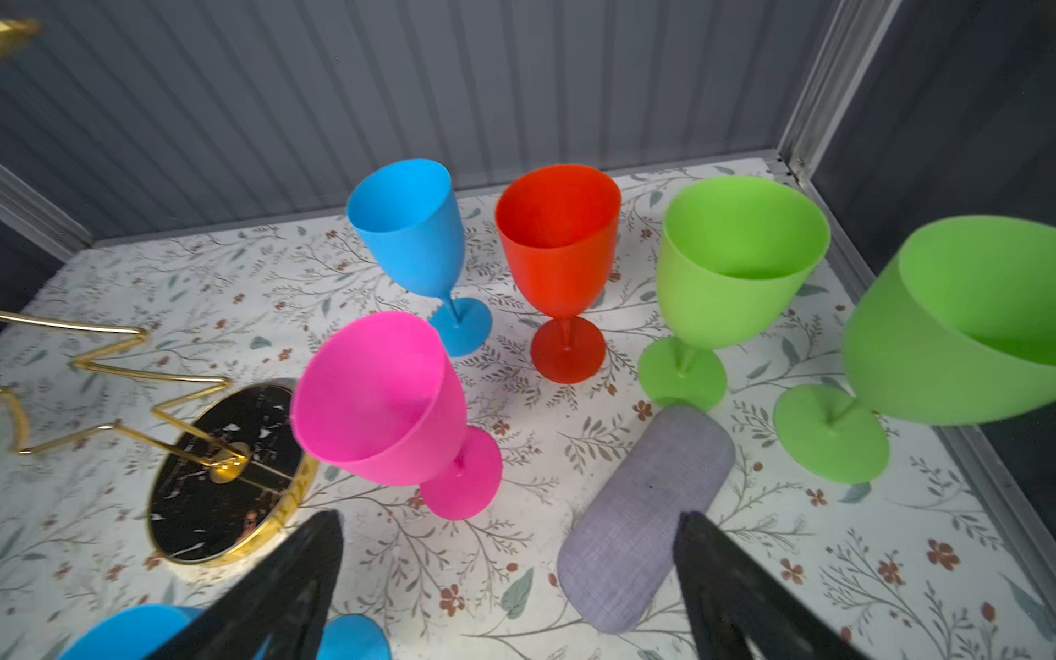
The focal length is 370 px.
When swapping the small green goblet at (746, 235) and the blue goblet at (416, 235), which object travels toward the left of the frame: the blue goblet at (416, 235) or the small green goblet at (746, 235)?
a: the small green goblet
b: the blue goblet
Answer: a
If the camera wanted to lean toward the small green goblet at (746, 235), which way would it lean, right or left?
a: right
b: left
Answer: a
